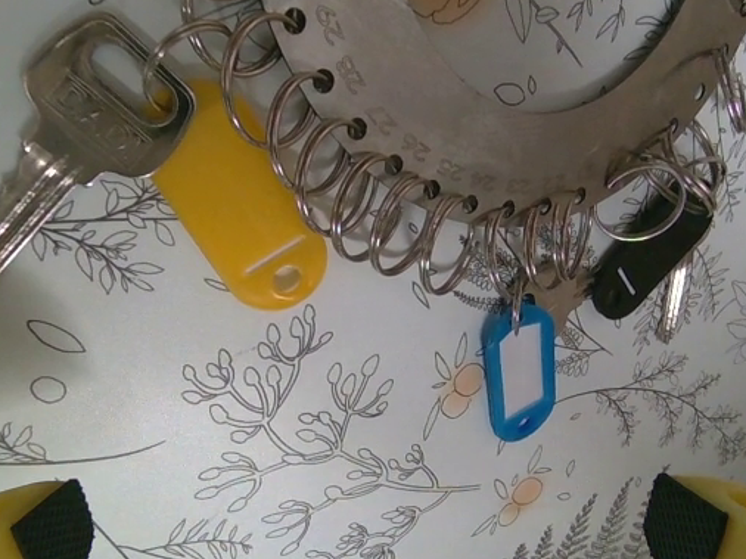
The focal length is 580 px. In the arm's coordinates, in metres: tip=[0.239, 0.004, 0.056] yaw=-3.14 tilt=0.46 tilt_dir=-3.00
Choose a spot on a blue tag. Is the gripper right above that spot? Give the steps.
Blue tag: at (518, 370)
Going straight down, the gripper lands at: (278, 377)
Gap right in the image ≈ 0.068 m
Gap up in the image ≈ -0.013 m
Image right, in the arm's axes = (cos(yaw), sin(yaw)) = (cos(-3.14), sin(-3.14)) = (-1.000, -0.002)
Image up, in the arm's axes = (-sin(yaw), cos(yaw)) = (0.002, -1.000)
Move = gap right × image right + gap up × image up = 0.068 × (-1.000, -0.002) + (-0.013) × (0.002, -1.000) = (-0.068, 0.013) m
Goal = tip + move = (0.239, 0.004) + (-0.068, 0.013) = (0.171, 0.017) m
Length of the move = √((-0.068)² + 0.013²) = 0.069 m
Lined up (within 0.02 m)? 0.069 ≥ 0.02, so no
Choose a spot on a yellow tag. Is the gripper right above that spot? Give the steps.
Yellow tag: at (242, 205)
Going straight down, the gripper lands at: (278, 377)
Gap right in the image ≈ -0.005 m
Gap up in the image ≈ 0.042 m
Image right, in the arm's axes = (cos(yaw), sin(yaw)) = (cos(-3.14), sin(-3.14)) = (-1.000, -0.002)
Image up, in the arm's axes = (-sin(yaw), cos(yaw)) = (0.002, -1.000)
Move = gap right × image right + gap up × image up = -0.005 × (-1.000, -0.002) + 0.042 × (0.002, -1.000) = (0.005, -0.042) m
Goal = tip + move = (0.239, 0.004) + (0.005, -0.042) = (0.244, -0.038) m
Length of the move = √(0.005² + (-0.042)²) = 0.042 m
Lined up (within 0.02 m)? 0.042 ≥ 0.02, so no
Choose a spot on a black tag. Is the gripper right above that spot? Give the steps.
Black tag: at (649, 255)
Going straight down, the gripper lands at: (278, 377)
Gap right in the image ≈ 0.111 m
Gap up in the image ≈ 0.014 m
Image right, in the arm's axes = (cos(yaw), sin(yaw)) = (cos(-3.14), sin(-3.14)) = (-1.000, -0.002)
Image up, in the arm's axes = (-sin(yaw), cos(yaw)) = (0.002, -1.000)
Move = gap right × image right + gap up × image up = 0.111 × (-1.000, -0.002) + 0.014 × (0.002, -1.000) = (-0.111, -0.014) m
Goal = tip + move = (0.239, 0.004) + (-0.111, -0.014) = (0.128, -0.010) m
Length of the move = √((-0.111)² + (-0.014)²) = 0.112 m
Lined up (within 0.02 m)? 0.112 ≥ 0.02, so no
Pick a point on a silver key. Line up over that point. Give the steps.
Silver key: at (52, 145)
Going straight down, the gripper lands at: (278, 377)
Gap right in the image ≈ -0.036 m
Gap up in the image ≈ 0.056 m
Image right, in the arm's axes = (cos(yaw), sin(yaw)) = (cos(-3.14), sin(-3.14)) = (-1.000, -0.002)
Image up, in the arm's axes = (-sin(yaw), cos(yaw)) = (0.002, -1.000)
Move = gap right × image right + gap up × image up = -0.036 × (-1.000, -0.002) + 0.056 × (0.002, -1.000) = (0.036, -0.056) m
Goal = tip + move = (0.239, 0.004) + (0.036, -0.056) = (0.275, -0.052) m
Length of the move = √(0.036² + (-0.056)²) = 0.067 m
Lined up before the move (within 0.02 m)? 0.067 ≥ 0.02, so no
